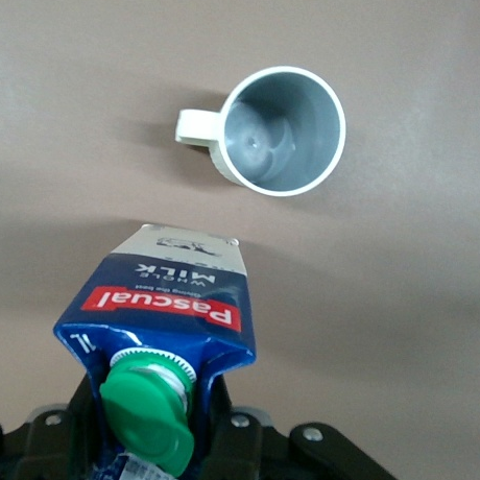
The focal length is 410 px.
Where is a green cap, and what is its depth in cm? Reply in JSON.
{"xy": [148, 388], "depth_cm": 11.7}
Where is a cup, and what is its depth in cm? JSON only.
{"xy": [276, 136], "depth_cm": 35.0}
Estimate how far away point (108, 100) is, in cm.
34.3
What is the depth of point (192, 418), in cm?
12.8
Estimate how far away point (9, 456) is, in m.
0.107
